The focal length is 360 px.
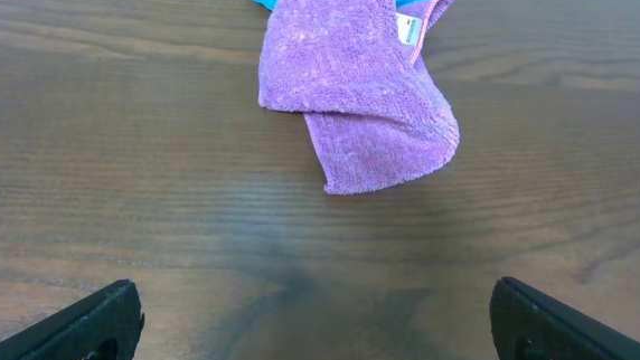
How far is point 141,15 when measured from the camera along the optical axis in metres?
0.305

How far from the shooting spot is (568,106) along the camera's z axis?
32.6 centimetres

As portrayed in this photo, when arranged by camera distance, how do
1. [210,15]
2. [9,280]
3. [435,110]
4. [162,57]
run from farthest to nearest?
[210,15], [162,57], [435,110], [9,280]

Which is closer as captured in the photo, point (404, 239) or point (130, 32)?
point (404, 239)

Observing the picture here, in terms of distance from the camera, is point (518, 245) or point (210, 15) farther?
point (210, 15)

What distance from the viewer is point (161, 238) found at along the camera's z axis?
20.3cm

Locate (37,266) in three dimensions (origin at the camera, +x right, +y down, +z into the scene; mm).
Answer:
(-148, 45, 185)

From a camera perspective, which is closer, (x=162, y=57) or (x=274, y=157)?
(x=274, y=157)

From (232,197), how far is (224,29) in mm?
168

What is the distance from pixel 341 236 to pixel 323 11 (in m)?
0.160

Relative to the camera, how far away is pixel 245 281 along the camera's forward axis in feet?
0.651

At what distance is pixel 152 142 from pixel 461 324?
21.9 centimetres

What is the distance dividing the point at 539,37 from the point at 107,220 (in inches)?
16.99

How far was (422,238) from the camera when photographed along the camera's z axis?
23.0 centimetres

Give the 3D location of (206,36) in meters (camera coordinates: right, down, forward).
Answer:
(-0.096, -0.122, 0.302)

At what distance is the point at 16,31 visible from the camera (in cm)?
27.2

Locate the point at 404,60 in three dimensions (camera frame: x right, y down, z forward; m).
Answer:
(0.059, -0.084, 0.255)

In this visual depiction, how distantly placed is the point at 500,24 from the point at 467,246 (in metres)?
0.276

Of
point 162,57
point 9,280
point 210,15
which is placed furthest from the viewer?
point 210,15

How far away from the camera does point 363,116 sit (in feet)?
0.812

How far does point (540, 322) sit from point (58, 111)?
28.6cm

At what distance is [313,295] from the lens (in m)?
0.200

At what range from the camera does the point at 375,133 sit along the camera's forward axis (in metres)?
0.249
